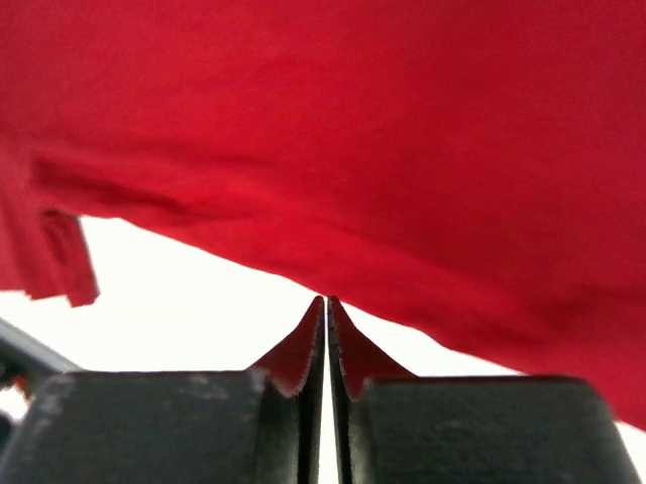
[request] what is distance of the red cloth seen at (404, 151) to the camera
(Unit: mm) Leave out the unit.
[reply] 155
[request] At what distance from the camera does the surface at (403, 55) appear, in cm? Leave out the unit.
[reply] 13.9
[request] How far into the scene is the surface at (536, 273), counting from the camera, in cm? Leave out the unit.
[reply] 15.7
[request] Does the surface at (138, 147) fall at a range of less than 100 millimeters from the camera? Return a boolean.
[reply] false
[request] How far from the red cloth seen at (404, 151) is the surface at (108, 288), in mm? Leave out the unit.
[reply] 244
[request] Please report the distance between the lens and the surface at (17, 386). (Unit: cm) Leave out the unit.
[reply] 42.1
